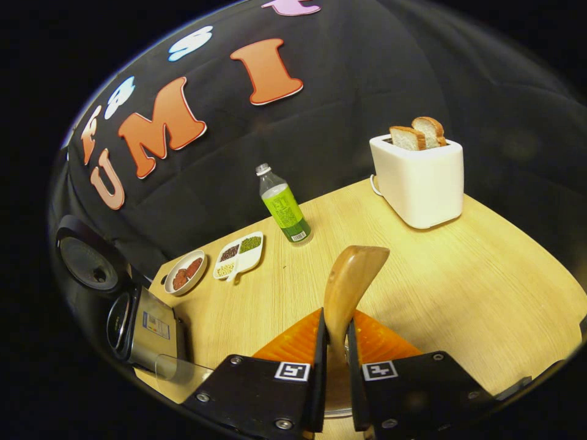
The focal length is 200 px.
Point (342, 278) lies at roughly 98 mm from the camera.
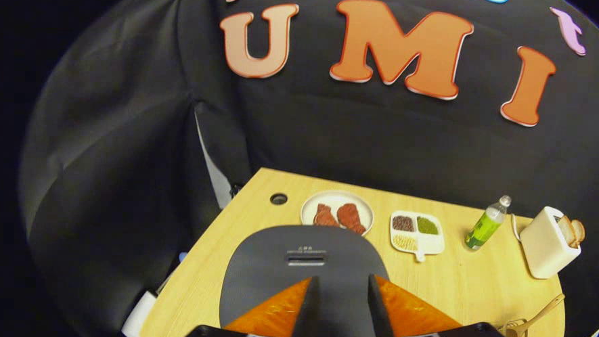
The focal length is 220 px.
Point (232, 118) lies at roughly 918 mm from the camera.
